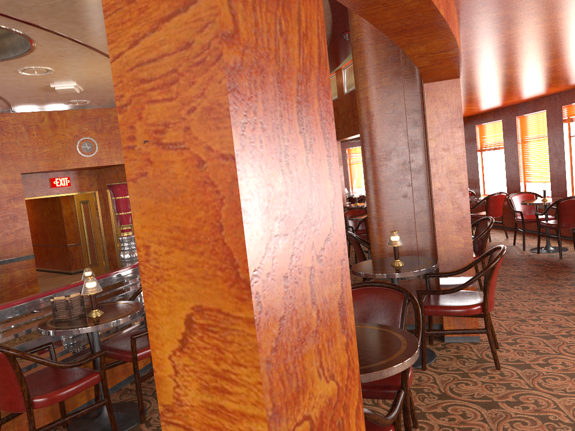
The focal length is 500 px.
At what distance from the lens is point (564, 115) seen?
7545mm

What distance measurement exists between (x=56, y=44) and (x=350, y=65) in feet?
16.6

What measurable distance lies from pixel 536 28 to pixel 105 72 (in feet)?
18.8

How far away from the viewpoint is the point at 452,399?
3.05 meters

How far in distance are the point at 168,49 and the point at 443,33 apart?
74.3 inches

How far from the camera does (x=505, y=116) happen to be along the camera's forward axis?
9060mm

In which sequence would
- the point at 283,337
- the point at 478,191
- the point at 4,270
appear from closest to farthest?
the point at 283,337 < the point at 4,270 < the point at 478,191

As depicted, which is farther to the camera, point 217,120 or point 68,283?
point 68,283

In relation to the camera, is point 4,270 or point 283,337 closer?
point 283,337

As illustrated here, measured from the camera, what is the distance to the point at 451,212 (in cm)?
388

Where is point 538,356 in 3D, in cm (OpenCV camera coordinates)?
(178, 95, 354)

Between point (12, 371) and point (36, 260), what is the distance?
12521mm

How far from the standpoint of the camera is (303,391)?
35.5 inches

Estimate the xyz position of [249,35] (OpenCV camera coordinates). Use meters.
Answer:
(-0.06, -0.30, 0.81)

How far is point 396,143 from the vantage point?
13.9 feet

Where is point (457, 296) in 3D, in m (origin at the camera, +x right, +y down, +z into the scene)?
(1.26, 0.55, 3.69)

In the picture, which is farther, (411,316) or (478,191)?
(478,191)

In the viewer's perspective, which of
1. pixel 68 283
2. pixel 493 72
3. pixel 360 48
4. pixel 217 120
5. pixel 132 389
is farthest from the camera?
pixel 68 283

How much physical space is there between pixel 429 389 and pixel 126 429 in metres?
1.94

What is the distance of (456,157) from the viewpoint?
3.82 m

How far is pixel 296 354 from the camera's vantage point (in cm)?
89

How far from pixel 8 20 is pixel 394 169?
3859 mm

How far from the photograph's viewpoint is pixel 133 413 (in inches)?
131
